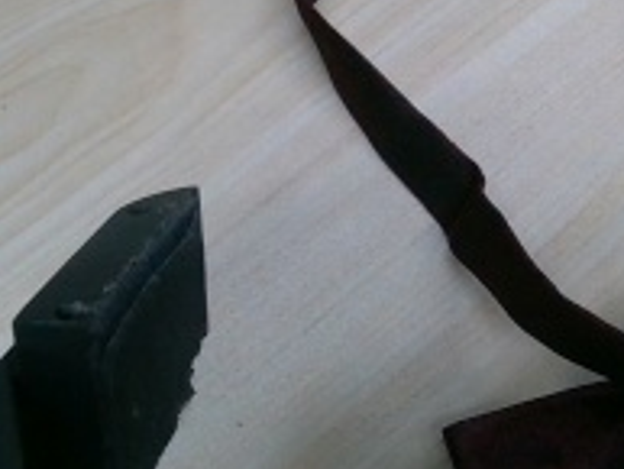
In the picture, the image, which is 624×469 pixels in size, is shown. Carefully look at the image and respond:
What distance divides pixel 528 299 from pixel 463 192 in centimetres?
2.6

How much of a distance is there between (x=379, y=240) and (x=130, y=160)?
0.199 ft

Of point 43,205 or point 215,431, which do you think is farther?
point 43,205

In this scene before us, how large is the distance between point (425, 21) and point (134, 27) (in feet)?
0.241

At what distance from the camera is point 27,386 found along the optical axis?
7.1 cm

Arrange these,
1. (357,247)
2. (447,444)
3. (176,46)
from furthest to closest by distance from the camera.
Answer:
(176,46), (357,247), (447,444)

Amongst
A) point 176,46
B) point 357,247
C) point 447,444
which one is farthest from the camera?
point 176,46

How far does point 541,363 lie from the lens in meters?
0.133

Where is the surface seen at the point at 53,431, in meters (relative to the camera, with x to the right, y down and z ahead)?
(-0.025, 0.019, 0.072)

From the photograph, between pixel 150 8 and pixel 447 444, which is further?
pixel 150 8

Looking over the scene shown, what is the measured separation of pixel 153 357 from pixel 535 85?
0.113 meters

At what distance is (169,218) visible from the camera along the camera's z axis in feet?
0.298

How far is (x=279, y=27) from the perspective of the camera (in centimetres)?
17.3

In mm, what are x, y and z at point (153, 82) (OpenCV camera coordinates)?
(-38, -37, 172)

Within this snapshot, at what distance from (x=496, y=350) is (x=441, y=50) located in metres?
0.073

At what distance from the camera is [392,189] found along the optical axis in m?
0.152

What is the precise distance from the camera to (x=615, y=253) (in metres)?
0.139

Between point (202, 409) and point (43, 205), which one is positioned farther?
point (43, 205)

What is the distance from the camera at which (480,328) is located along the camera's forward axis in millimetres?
137

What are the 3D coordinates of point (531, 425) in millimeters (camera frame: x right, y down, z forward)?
(38, 33, 121)

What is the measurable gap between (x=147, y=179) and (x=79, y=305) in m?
0.093

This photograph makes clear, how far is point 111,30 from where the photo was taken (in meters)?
0.180

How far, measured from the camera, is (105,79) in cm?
17.4
